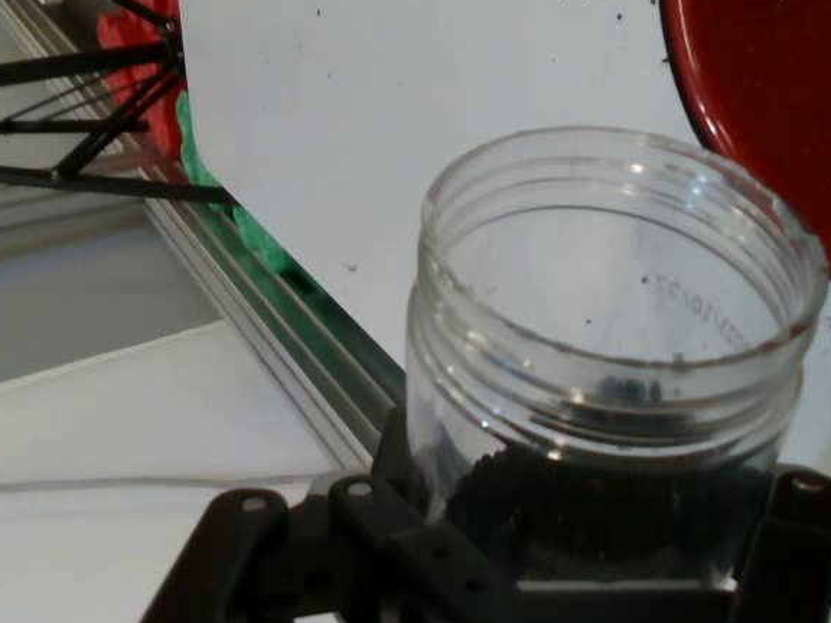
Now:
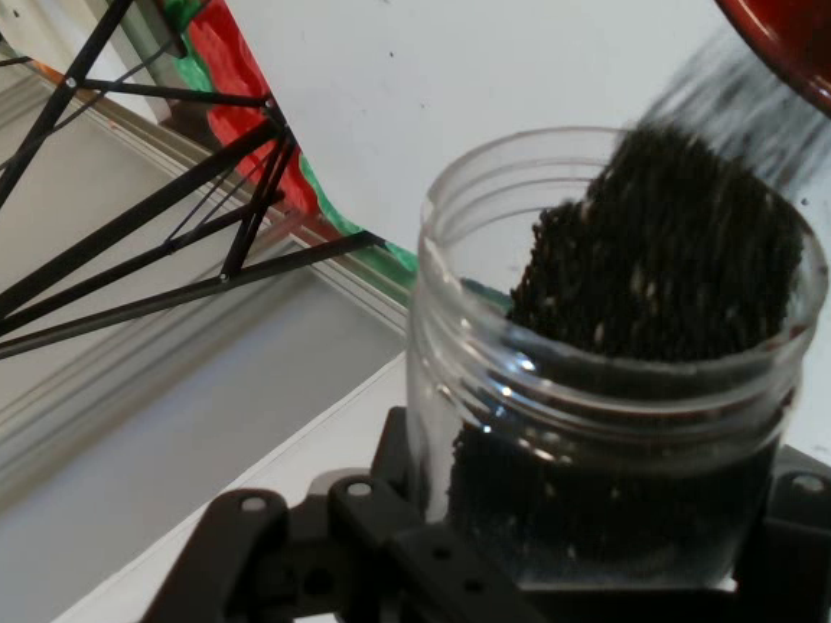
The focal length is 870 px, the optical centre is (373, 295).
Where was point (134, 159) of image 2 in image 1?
[1, 34]
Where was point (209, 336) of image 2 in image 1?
[12, 236]
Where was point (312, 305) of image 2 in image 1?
[134, 245]
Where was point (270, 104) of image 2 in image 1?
[171, 27]
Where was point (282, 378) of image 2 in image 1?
[73, 305]
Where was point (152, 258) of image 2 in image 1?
out of view
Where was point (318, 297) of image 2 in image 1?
[142, 241]
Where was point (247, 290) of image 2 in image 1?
[71, 206]
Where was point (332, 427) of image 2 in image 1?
[108, 371]
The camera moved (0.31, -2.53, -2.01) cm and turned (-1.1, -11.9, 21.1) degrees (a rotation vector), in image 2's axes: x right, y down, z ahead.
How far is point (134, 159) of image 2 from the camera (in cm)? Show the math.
Same point in image 1: (1, 34)
Lens distortion: small
Corrected for the turn = (1, 34) rotated by (1.1, 11.9, -21.1) degrees = (130, 145)
Shift in y = 145 − 159 = -14 px
Pixels from centre = 145 − 295 = -150 px
Depth = (focal length × move down − pixels from centre × move ahead) ÷ shift = (870 × (-2.53) − (-150) × (-2.01)) ÷ (-14) = (-2201.1 − 301.5) ÷ (-14) = -2502.6 ÷ (-14) = 178.8 cm
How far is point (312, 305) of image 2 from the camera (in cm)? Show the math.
Same point in image 1: (134, 245)
Lens distortion: small
Corrected for the turn = (134, 245) rotated by (1.1, 11.9, -21.1) degrees = (312, 285)
Shift in y = 285 − 305 = -20 px
Pixels from centre = 285 − 295 = -10 px
Depth = (focal length × move down − pixels from centre × move ahead) ÷ shift = (870 × (-2.53) − (-10) × (-2.01)) ÷ (-20) = (-2201.1 − 20.1) ÷ (-20) = -2221.2 ÷ (-20) = 111.1 cm
